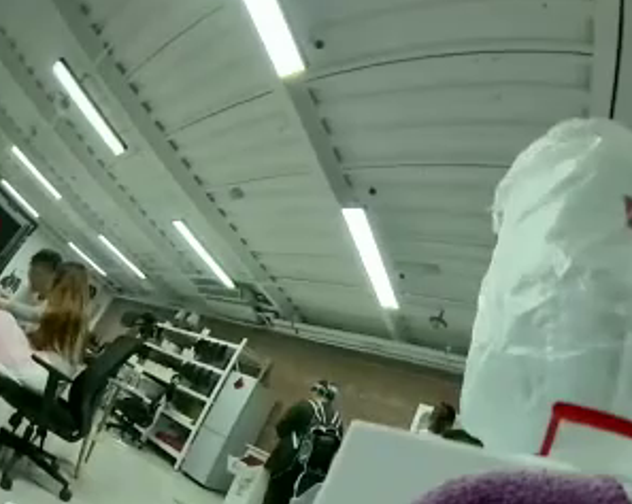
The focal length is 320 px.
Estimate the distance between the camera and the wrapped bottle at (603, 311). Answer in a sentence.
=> In this image, the depth of the wrapped bottle at (603, 311) is roughly 0.5 feet.
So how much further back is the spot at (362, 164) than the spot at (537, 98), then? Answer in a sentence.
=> From the camera, the spot at (362, 164) is more distant than the spot at (537, 98) by 3.3 feet.
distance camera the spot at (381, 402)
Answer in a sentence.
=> The distance between the lens and the spot at (381, 402) is 11.2 feet.
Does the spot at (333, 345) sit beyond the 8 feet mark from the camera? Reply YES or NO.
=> YES
